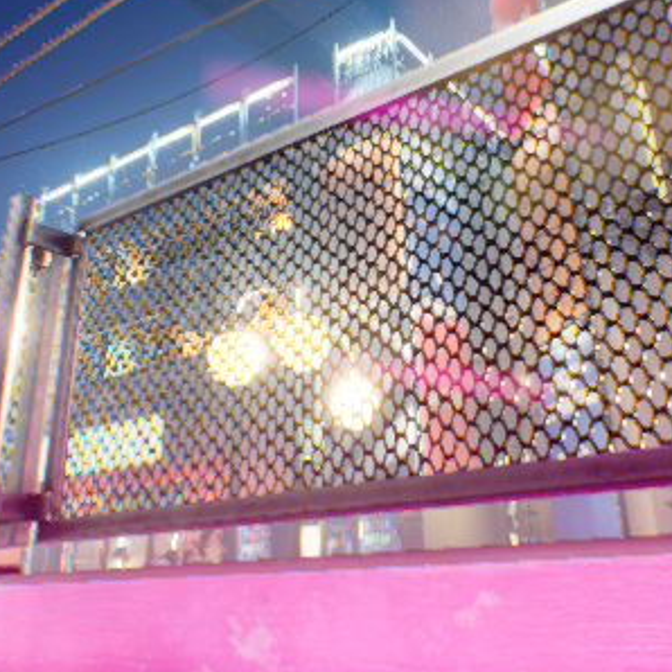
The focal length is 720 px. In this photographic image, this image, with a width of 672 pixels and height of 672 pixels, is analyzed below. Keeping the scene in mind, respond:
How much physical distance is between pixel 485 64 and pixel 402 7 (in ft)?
117

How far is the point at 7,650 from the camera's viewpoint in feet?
5.49

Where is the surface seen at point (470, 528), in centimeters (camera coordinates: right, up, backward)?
(332, -451, -1763)

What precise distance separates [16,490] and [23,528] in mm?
132

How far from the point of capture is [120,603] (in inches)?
58.6

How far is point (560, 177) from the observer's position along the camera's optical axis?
1312 cm

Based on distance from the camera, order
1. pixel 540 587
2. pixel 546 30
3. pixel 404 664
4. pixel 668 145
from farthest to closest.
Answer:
pixel 668 145, pixel 546 30, pixel 404 664, pixel 540 587

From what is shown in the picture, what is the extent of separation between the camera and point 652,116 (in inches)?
461

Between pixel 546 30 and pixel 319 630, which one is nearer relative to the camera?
pixel 319 630

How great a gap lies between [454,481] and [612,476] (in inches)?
14.1

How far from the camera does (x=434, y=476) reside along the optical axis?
168cm

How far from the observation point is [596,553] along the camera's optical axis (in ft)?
3.09

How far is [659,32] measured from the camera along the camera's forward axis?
1190 cm

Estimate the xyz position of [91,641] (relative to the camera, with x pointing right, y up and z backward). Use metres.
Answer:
(-0.46, -0.58, -1.52)

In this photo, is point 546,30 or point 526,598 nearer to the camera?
point 526,598

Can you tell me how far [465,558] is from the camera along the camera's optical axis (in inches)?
41.7

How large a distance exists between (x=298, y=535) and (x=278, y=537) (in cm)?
1446

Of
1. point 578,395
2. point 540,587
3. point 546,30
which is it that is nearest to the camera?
point 540,587

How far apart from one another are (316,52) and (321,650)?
3934cm

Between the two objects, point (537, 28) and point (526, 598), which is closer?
point (526, 598)

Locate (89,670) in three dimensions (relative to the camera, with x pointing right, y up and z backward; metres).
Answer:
(-0.46, -0.62, -1.50)

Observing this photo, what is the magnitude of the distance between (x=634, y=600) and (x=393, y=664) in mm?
371

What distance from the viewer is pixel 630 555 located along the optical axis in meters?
0.91
